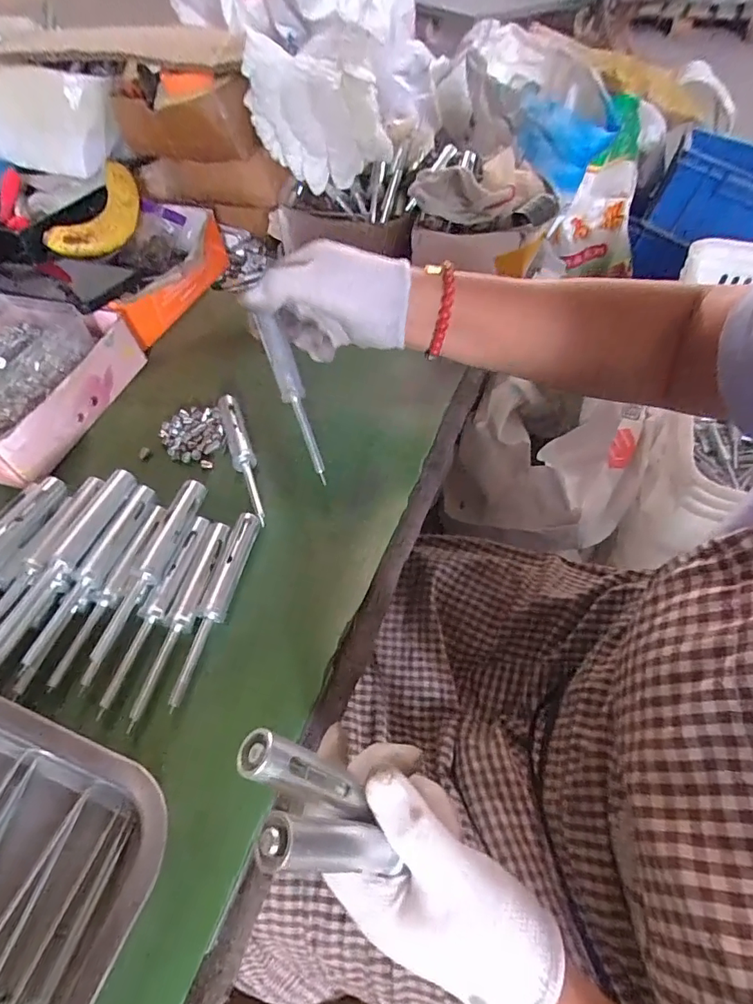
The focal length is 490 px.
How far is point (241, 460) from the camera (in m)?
0.40
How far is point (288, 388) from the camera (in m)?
0.36
